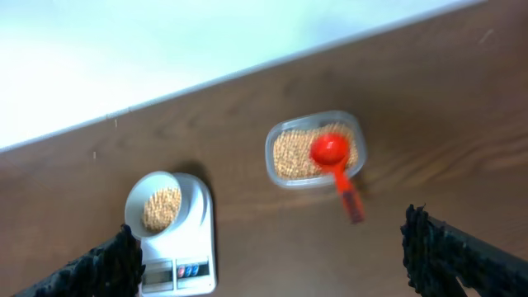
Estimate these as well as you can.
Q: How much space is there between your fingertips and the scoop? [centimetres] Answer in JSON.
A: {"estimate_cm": 38.2}
